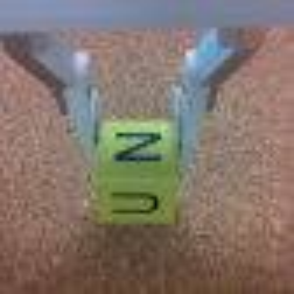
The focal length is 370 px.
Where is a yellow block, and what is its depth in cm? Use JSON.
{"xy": [138, 180], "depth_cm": 16.8}
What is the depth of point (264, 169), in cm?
23.5
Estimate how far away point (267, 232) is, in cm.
20.7
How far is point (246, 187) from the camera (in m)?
0.226
